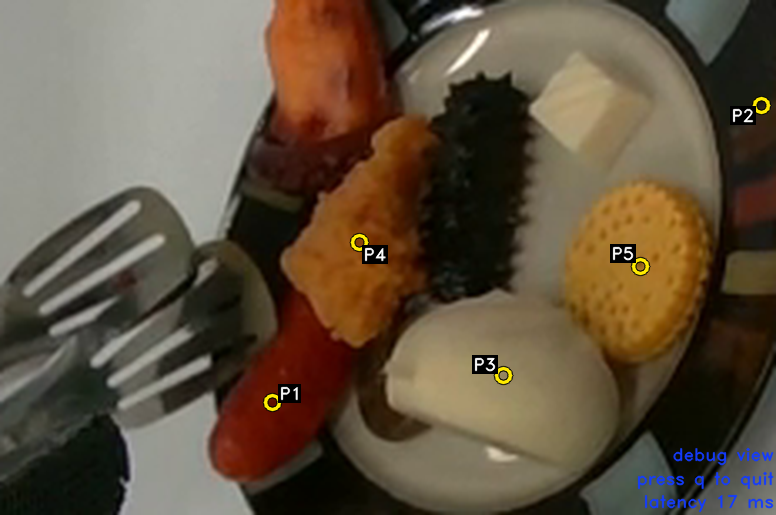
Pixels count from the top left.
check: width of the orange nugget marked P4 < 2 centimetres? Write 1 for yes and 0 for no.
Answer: 0
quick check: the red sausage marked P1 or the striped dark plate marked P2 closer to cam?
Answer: the striped dark plate
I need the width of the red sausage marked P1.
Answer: ~2.8 centimetres
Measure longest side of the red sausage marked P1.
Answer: ~5.1 centimetres
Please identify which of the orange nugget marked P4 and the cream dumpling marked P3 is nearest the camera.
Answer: the cream dumpling
